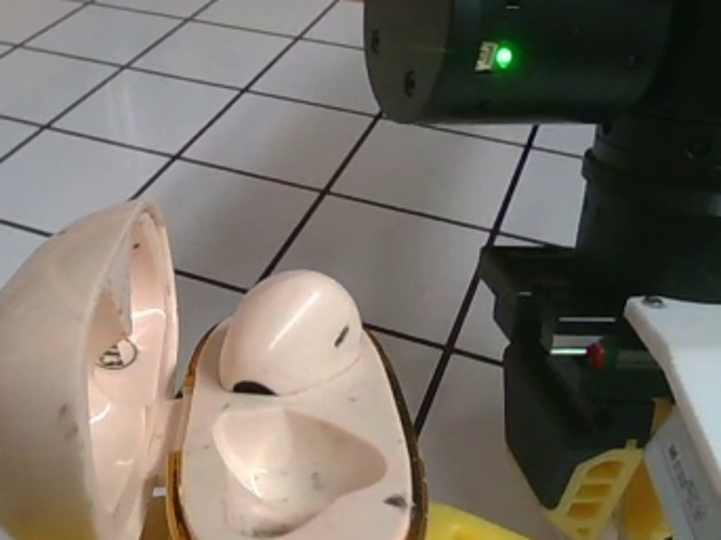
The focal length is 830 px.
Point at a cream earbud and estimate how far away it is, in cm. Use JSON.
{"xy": [297, 330], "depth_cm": 8.6}
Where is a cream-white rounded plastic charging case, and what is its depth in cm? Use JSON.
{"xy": [297, 492], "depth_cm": 7.4}
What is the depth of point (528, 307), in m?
0.26
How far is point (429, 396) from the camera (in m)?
0.36
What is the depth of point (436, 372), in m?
0.37
